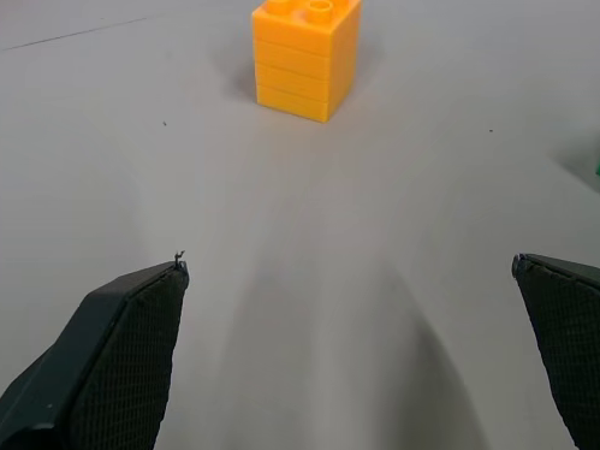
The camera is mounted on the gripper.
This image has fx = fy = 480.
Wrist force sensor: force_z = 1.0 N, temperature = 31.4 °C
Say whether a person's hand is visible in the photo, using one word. No
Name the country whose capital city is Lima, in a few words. Peru
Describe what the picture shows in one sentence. An orange toy brick with studs on top stands on a plain grey surface, with two black gripper fingers spread apart in the foreground.
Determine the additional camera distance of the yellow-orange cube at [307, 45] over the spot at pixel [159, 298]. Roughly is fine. 9 centimeters
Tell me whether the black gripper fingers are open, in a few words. Yes, they are open.
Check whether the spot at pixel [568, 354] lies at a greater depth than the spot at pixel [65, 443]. yes
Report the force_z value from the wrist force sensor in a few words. 1.0 N
